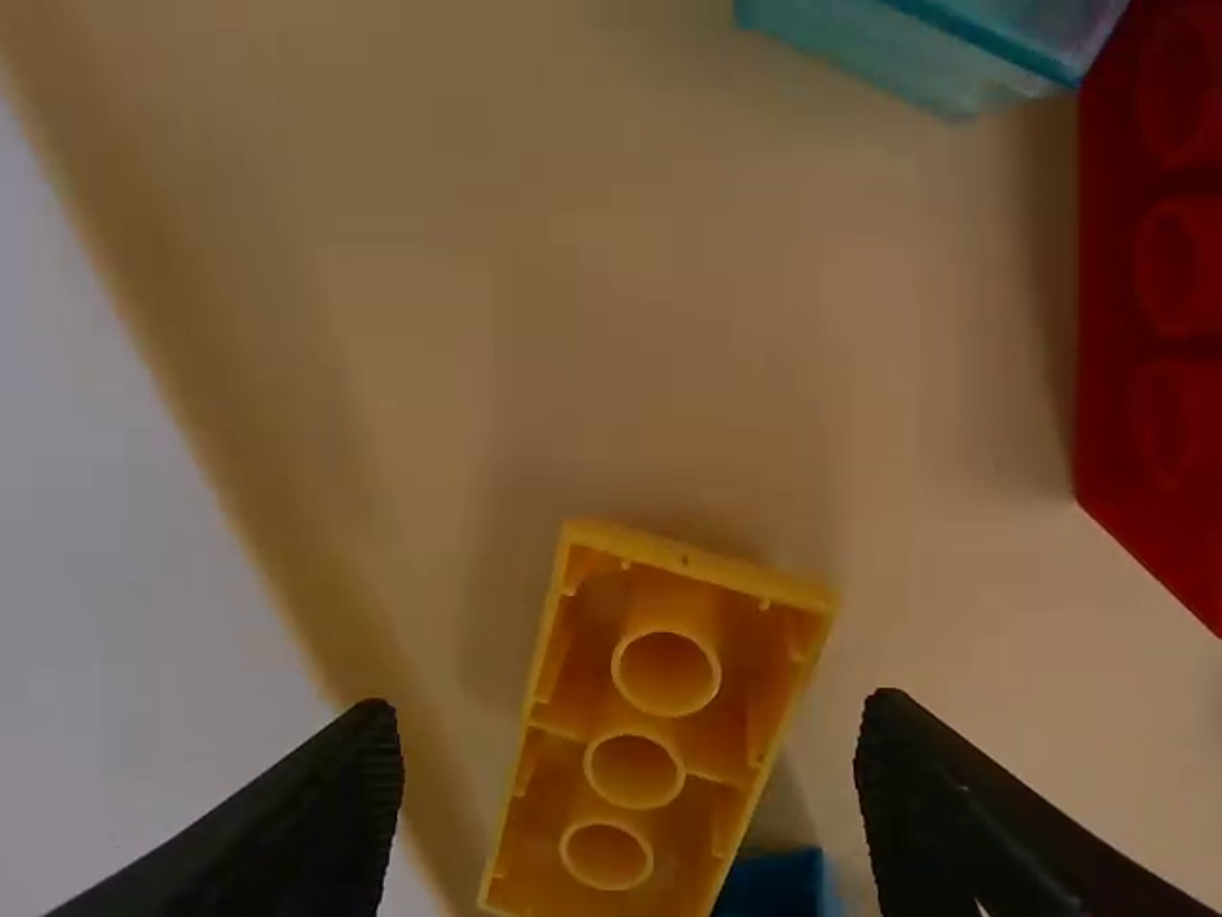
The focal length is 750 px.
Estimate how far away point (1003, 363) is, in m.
0.094
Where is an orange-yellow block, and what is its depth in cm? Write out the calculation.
Position in the image: (661, 721)
Opposite edges: (523, 713), (768, 772)
Span in pixels = √((768 − 523)² + (772 − 713)²) = 252 px
Real span ≈ 3.2 cm
Distance from the camera = focal length × real span / span in pixels = 750 × 3.2 / 252 = 9.5 cm
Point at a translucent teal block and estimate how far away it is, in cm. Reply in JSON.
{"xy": [936, 39], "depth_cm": 6.7}
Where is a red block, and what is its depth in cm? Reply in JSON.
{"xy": [1165, 365], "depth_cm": 7.5}
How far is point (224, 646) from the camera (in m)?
0.132
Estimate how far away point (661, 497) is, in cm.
10.8
